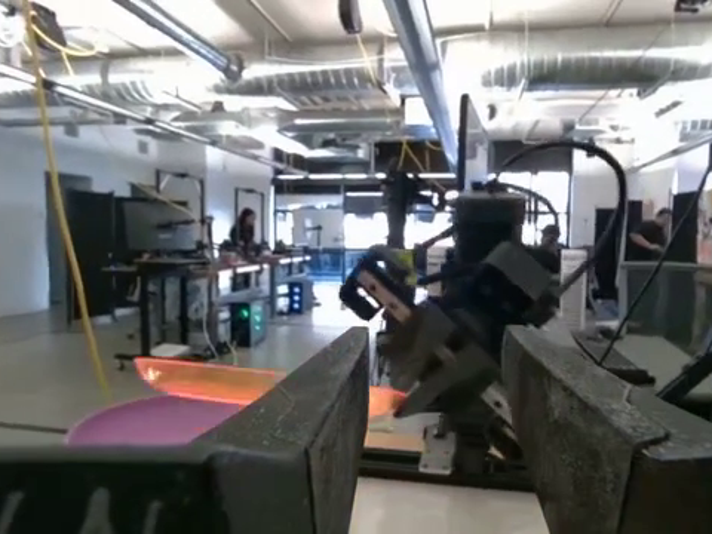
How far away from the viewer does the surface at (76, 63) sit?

About 477.0 centimetres.

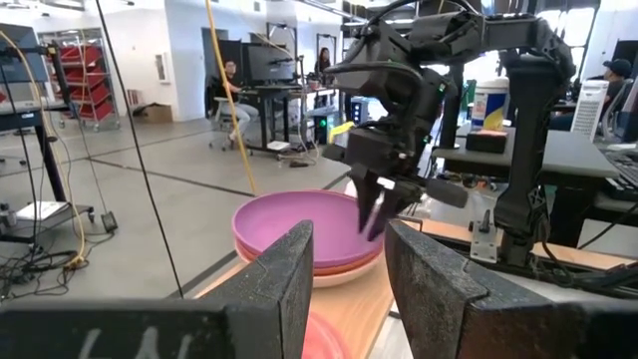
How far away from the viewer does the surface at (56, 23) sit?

About 530.1 centimetres.

